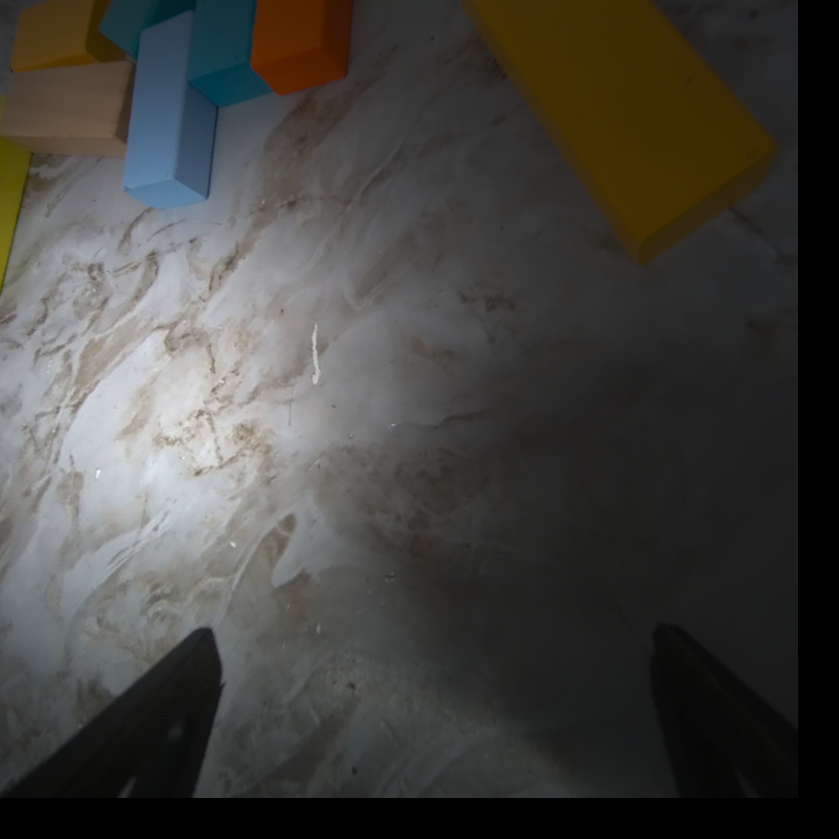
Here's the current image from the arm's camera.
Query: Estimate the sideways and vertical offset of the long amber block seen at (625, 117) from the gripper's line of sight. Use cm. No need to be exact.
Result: 4 right, 10 up
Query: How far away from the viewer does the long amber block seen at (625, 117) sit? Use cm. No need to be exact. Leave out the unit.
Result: 10
